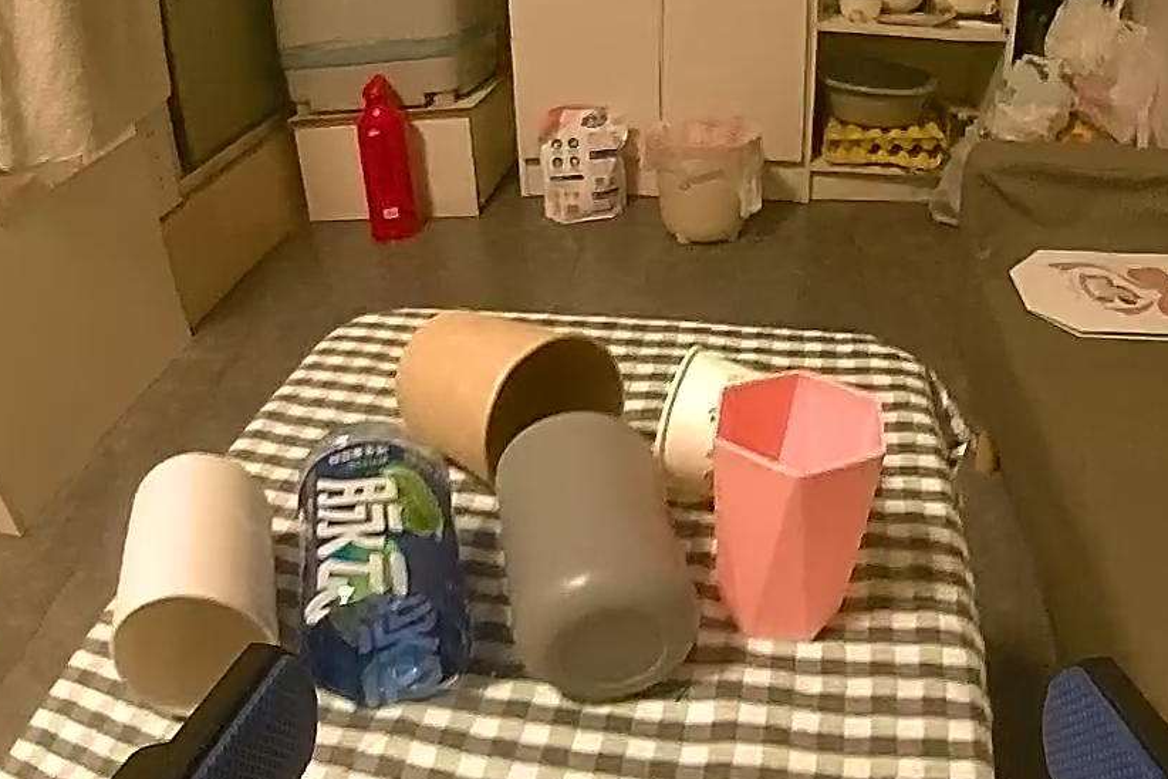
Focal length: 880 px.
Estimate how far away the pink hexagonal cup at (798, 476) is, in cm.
35.3
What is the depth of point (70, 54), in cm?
102.9
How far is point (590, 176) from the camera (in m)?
1.958
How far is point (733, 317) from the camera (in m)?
1.627
